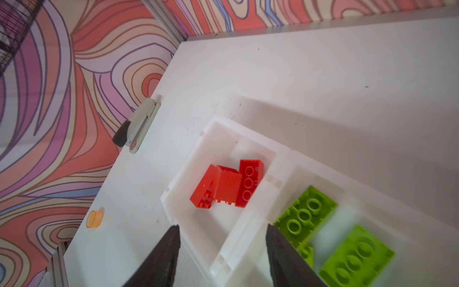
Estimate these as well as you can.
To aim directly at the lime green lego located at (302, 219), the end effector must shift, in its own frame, down.
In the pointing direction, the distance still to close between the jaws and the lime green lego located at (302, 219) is 5.6 centimetres.
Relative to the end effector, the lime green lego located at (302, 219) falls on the right.
